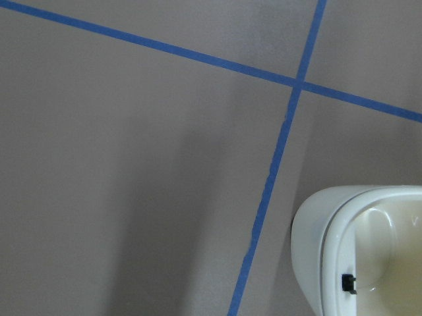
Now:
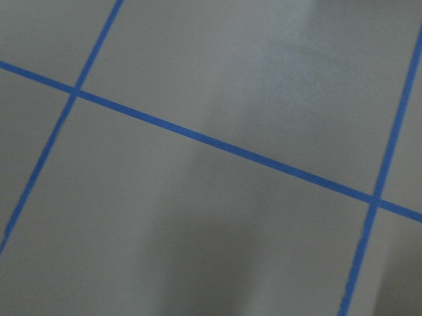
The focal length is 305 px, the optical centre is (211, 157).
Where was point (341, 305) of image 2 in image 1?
[267, 184]
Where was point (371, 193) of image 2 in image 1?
[295, 77]
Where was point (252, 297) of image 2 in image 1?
[183, 186]
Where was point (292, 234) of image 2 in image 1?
[218, 123]
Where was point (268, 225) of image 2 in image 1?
[194, 117]
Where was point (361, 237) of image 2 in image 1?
[285, 120]
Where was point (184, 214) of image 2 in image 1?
[110, 114]
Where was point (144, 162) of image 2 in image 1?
[65, 66]
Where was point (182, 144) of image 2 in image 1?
[103, 43]
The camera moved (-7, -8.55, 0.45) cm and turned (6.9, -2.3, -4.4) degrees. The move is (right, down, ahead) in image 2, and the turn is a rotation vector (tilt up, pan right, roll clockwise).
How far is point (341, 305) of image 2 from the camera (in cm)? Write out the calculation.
Match in image 1: (267, 184)
Lens distortion: small
Without the rotation = (267, 184) rotated by (-6.9, 2.3, 4.4) degrees = (277, 227)
Shift in y = 227 - 305 = -78 px
Pixels from centre = 227 - 157 = 70 px
Depth = (focal length * move down - pixels from centre * move ahead) / shift = (305 * (-8.55) - 70 * 0.45) / (-78) = (-2607.75 - 31.5) / (-78) = -2639.25 / (-78) = 33.8 cm
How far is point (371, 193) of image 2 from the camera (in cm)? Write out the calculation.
Match in image 1: (295, 77)
Lens distortion: small
Without the rotation = (295, 77) rotated by (-6.9, 2.3, 4.4) degrees = (311, 121)
Shift in y = 121 - 193 = -72 px
Pixels from centre = 121 - 157 = -36 px
Depth = (focal length * move down - pixels from centre * move ahead) / shift = (305 * (-8.55) - (-36) * 0.45) / (-72) = (-2607.75 - (-16.2)) / (-72) = -2591.55 / (-72) = 36.0 cm
